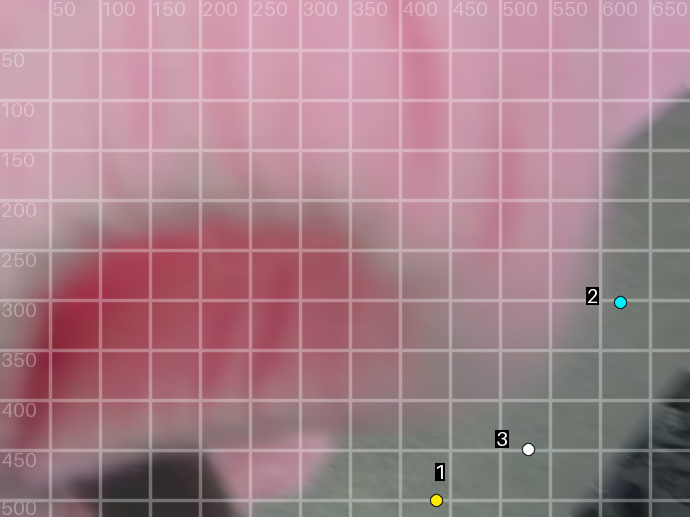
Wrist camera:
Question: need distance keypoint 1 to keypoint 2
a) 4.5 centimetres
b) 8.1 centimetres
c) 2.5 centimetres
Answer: b)

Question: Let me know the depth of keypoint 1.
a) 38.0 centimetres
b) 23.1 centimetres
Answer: b)

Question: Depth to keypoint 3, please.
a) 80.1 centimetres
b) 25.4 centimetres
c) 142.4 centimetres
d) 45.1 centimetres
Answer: b)

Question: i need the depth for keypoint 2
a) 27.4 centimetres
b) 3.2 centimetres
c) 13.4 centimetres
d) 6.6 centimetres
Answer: a)

